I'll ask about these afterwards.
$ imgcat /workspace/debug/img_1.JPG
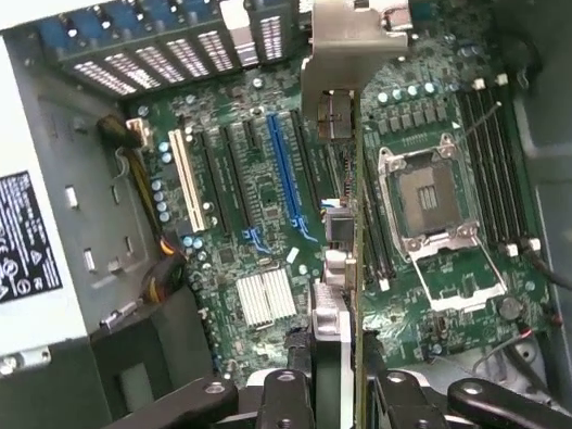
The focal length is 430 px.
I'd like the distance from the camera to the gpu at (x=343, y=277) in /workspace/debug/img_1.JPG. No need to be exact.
Approximately 14 centimeters.
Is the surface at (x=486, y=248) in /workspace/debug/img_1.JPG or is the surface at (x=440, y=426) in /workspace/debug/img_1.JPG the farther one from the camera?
The surface at (x=486, y=248) in /workspace/debug/img_1.JPG is the farther one.
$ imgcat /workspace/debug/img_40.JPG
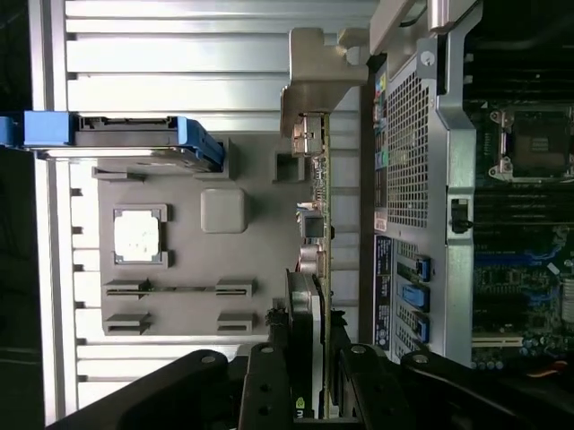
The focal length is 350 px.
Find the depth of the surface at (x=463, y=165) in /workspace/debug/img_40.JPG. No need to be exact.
Its depth is about 20 centimeters.
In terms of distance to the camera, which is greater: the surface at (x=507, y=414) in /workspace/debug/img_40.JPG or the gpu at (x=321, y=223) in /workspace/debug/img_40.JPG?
That would be the gpu at (x=321, y=223) in /workspace/debug/img_40.JPG.
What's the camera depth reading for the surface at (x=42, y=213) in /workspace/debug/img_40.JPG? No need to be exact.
The camera is 36 centimeters from the surface at (x=42, y=213) in /workspace/debug/img_40.JPG.
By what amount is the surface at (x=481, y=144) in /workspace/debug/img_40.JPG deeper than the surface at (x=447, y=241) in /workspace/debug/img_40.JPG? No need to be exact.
By about 15 centimeters.
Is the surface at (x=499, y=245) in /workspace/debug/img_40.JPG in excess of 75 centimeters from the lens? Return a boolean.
False
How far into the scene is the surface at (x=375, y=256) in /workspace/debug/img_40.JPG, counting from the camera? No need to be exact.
I'd estimate 36 centimeters.
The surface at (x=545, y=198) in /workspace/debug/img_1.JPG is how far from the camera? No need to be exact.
The camera is 35 centimeters from the surface at (x=545, y=198) in /workspace/debug/img_1.JPG.
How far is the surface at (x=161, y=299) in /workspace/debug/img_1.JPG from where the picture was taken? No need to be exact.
Somewhere near 31 centimeters.
